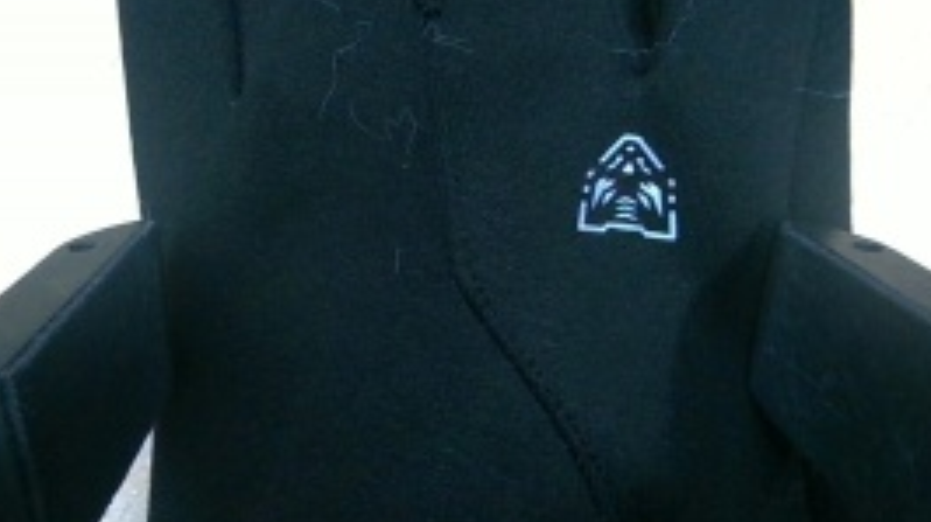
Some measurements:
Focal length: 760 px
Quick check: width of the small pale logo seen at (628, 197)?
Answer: roughly 0.012 metres
